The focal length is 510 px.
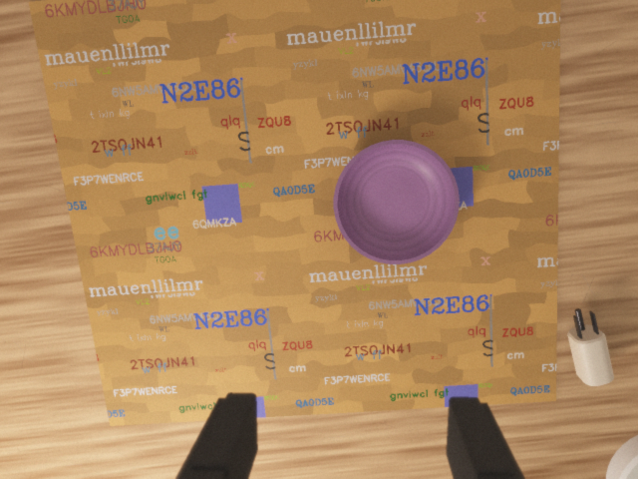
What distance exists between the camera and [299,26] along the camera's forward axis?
1.212ft

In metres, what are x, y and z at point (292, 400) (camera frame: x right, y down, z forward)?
(-0.022, 0.137, 0.433)

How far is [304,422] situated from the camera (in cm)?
43.8

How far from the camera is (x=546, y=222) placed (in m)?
0.38

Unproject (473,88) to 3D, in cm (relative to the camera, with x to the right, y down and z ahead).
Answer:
(11.4, -11.1, 36.8)

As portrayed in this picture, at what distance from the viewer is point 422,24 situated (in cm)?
36.2

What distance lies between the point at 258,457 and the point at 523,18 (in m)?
0.41

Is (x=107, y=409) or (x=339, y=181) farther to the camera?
(x=107, y=409)

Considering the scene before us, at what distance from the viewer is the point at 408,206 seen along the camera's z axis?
38.6 centimetres

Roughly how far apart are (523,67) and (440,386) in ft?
0.85

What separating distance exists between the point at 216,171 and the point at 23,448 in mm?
306

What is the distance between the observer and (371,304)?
0.41m

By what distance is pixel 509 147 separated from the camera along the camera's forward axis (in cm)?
37.5

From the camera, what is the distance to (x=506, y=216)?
0.39 m

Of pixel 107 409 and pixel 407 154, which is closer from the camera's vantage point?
pixel 407 154

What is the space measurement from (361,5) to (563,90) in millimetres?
160
